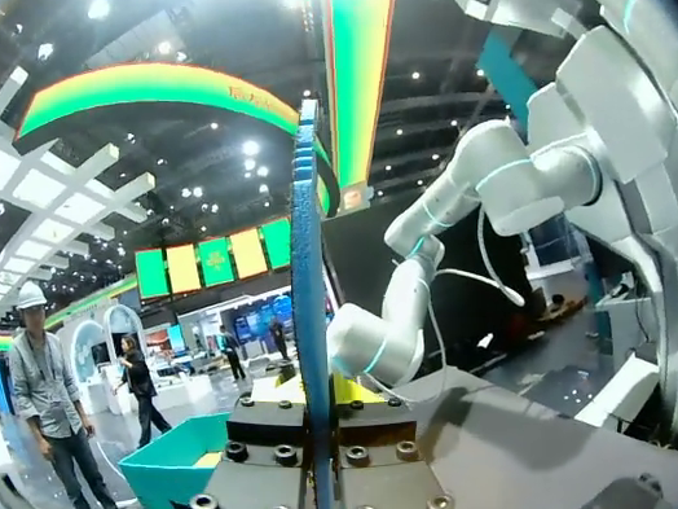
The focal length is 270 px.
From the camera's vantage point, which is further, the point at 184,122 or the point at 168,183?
the point at 168,183

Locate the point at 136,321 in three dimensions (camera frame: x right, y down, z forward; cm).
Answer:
(-489.5, 154.2, 515.2)

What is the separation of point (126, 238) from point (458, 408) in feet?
26.87

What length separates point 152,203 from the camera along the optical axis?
537.4 centimetres

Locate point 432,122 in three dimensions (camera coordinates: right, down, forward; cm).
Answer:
(228.8, -325.3, 587.3)

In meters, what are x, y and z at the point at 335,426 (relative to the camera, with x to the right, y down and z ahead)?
(-0.001, 0.059, 0.081)

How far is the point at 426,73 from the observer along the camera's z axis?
4.35 meters

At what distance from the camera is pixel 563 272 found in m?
4.03

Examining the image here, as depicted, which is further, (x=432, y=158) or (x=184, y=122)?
(x=432, y=158)

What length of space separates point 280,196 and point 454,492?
7.18 metres

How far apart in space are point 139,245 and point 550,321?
30.705 ft

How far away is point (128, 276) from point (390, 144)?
8.02 m

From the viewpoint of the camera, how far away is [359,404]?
0.283 ft

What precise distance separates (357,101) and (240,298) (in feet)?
17.59

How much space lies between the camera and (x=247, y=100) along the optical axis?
3.46 m

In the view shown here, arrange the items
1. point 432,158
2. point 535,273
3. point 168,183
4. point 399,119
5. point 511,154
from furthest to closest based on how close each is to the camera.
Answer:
point 432,158 > point 399,119 > point 168,183 > point 535,273 > point 511,154

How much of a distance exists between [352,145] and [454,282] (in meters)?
3.71

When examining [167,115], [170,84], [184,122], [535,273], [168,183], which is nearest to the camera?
[170,84]

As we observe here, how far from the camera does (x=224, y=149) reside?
4.84 m

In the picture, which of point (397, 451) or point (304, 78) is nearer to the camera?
point (397, 451)

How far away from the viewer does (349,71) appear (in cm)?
341.5

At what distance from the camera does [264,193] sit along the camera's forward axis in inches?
264.42

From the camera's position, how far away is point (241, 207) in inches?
271.78
